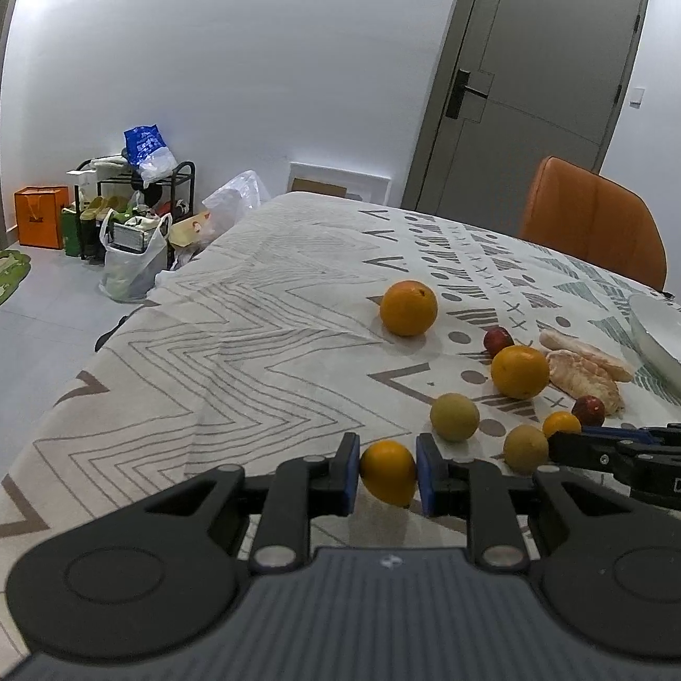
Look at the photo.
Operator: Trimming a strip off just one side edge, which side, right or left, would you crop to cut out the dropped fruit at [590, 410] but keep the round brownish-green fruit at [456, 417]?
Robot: right
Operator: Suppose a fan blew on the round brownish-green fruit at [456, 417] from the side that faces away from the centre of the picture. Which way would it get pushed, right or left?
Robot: left
